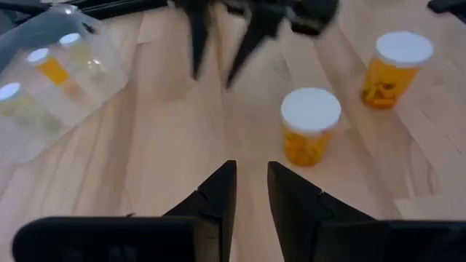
the large round white cap at (13, 88) sideways correction: left: 26.0 centimeters
the large round white cap at (13, 88) approach depth from the gripper tips: 16.7 centimeters
wrist image vertical delta from the gripper axis to the large round white cap at (13, 88): up: 1.3 centimeters
